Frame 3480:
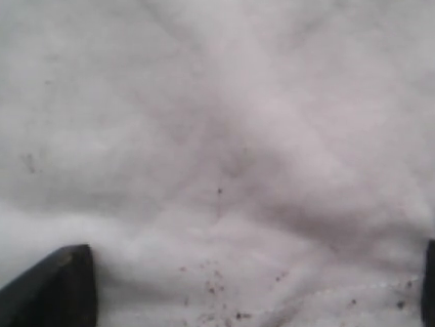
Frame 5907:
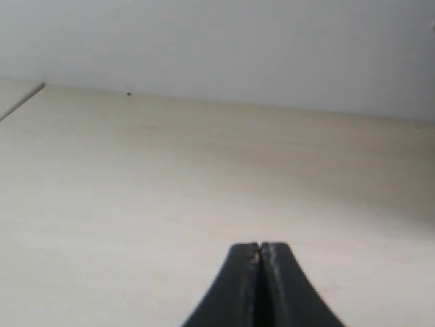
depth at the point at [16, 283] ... 0.406 metres
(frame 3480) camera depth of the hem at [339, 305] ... 0.121 metres
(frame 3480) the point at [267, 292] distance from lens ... 0.119 metres
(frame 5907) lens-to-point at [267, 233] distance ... 0.459 metres
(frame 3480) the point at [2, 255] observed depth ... 0.119 metres
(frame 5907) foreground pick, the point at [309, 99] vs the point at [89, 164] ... The point at [89, 164]
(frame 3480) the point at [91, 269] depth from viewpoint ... 0.120 metres
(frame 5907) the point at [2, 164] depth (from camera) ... 0.556 metres
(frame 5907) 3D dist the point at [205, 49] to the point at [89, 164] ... 0.229 metres
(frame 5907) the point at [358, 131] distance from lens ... 0.639 metres
